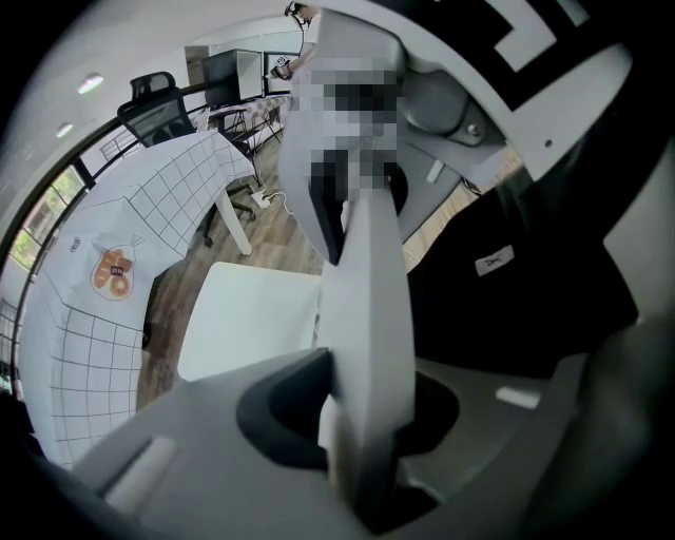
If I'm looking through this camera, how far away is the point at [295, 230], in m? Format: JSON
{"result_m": 1.130}
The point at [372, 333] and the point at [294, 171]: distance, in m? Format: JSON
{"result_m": 0.089}
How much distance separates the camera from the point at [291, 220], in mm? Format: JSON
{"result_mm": 1166}
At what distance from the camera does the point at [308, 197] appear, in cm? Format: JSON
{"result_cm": 8.7}
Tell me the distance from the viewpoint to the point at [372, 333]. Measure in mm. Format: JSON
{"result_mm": 55}
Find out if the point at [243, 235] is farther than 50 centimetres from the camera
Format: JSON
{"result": true}
